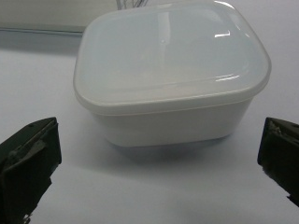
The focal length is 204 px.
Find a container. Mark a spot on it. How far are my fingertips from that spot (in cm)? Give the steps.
Where the fingertips would meet: at (156, 123), depth ≈ 11.2 cm
Container: at (171, 70), depth ≈ 12.9 cm
Forward = object depth - fingertip depth = 12.9 - 11.2 = 1.7 cm
Right of the fingertips ≈ 1.1 cm
Down from the fingertips ≈ -3.3 cm
Distance = √(forward² + right² + down²) = √(1.7² + 1.1² + (-3.3)²) = 3.9 cm
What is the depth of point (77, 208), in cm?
15.0
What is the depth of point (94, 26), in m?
0.167
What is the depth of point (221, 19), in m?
0.155
